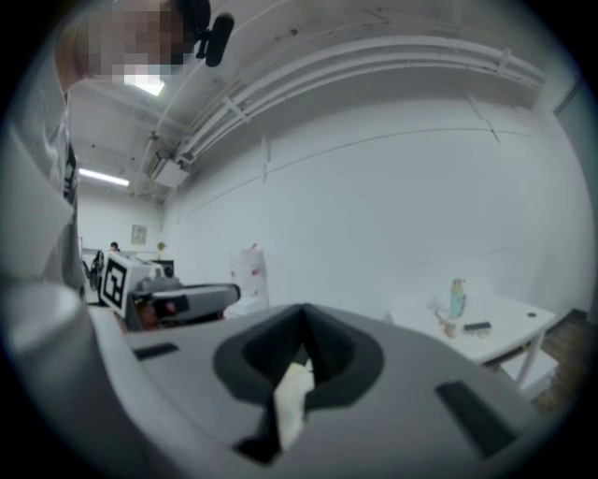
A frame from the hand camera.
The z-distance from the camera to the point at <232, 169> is 5.8 feet.
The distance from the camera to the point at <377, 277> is 3.0 feet.
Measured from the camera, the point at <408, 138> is 2.8 feet away.
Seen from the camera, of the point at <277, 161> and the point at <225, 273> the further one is the point at <225, 273>.
